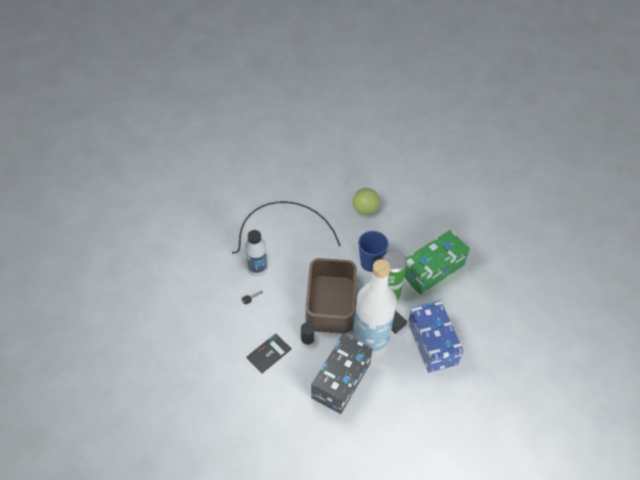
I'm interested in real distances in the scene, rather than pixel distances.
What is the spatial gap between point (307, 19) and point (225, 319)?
1055 mm

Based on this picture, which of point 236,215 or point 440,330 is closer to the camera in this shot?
point 440,330

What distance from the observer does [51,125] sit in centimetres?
190.9

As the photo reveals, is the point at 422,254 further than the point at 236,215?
No

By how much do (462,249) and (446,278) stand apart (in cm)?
8.2

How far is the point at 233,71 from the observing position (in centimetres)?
204.2

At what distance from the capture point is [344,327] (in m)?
1.53

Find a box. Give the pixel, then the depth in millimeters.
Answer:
[341,374], 1423 millimeters

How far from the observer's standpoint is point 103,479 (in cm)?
136.7

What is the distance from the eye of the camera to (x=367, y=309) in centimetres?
136.7

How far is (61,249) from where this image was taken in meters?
1.68

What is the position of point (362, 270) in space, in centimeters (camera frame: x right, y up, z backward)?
(9.8, -7.0, -165.2)

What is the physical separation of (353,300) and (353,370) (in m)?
0.16

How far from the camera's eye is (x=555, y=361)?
1.52 metres

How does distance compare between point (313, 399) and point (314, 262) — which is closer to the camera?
point (313, 399)

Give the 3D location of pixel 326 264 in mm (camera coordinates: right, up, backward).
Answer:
(14, -55, -1598)

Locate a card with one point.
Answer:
[268, 353]

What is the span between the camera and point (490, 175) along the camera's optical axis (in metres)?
1.83

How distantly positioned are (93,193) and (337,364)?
77.6cm
